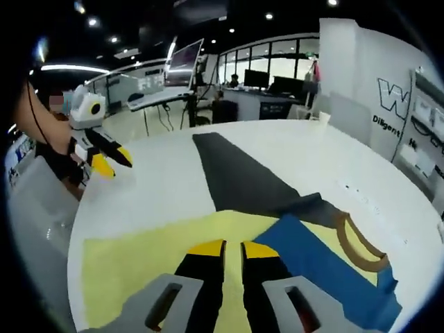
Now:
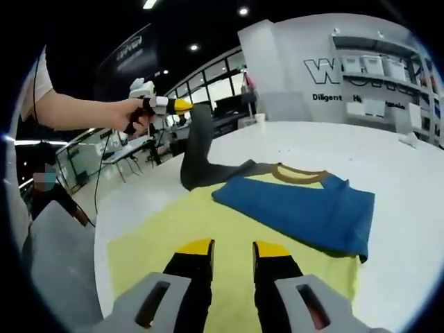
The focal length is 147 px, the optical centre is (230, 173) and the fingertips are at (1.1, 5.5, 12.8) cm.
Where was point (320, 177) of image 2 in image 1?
[379, 265]
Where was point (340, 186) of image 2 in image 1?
[387, 289]
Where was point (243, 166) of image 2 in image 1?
[305, 201]
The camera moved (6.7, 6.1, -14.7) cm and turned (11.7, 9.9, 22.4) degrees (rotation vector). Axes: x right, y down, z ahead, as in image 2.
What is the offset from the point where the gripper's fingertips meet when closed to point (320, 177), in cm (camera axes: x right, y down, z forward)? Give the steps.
In image 1: (379, 265)
Lens distortion: too large to triangulate
Depth by eye ≈ 26.5 cm
Right of the camera ≈ 18.5 cm
Down from the camera ≈ 0.8 cm
Offset = (right, down, depth) − fingertips = (18.5, 0.8, 26.5) − (1.1, 5.5, 12.8) = (17.4, -4.7, 13.7) cm
Would the fingertips close on that exact spot? no
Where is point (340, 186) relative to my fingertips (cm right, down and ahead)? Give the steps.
In image 1: (387, 289)
Lens distortion: too large to triangulate
Depth by eye ≈ 22.1 cm
Right of the camera ≈ 20.7 cm
Down from the camera ≈ 2.5 cm
Offset = (right, down, depth) − fingertips = (20.7, 2.5, 22.1) − (1.1, 5.5, 12.8) = (19.6, -3.0, 9.3) cm
Would the fingertips close on that exact spot? no
